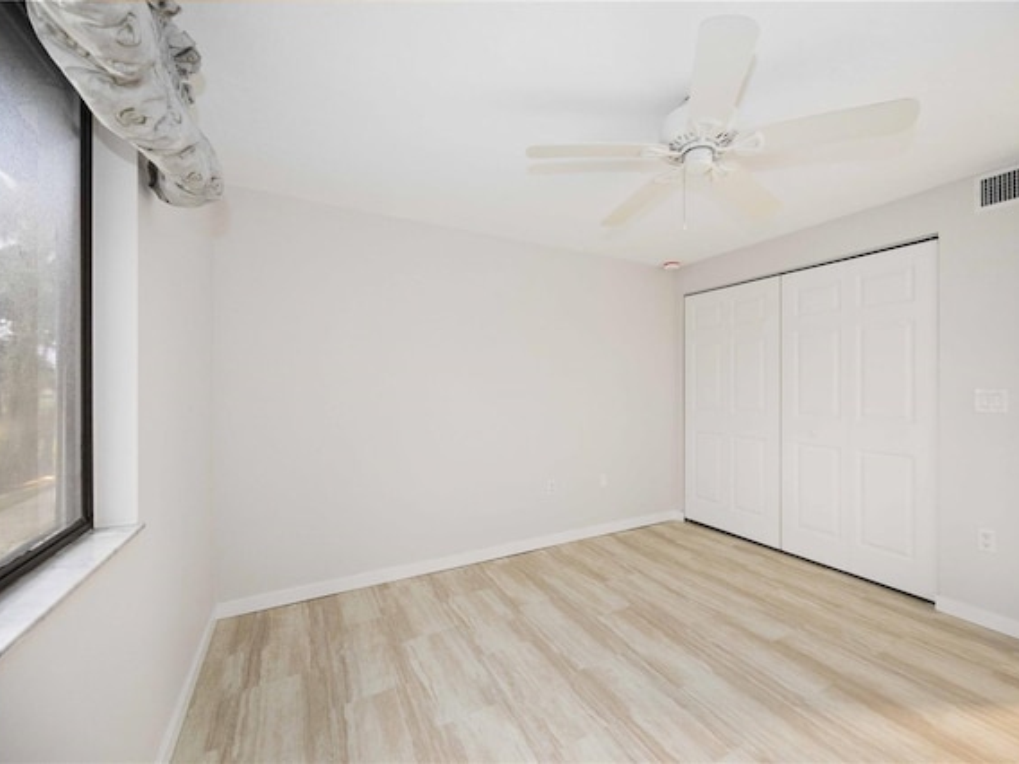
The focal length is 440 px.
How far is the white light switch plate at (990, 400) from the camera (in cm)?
238.7
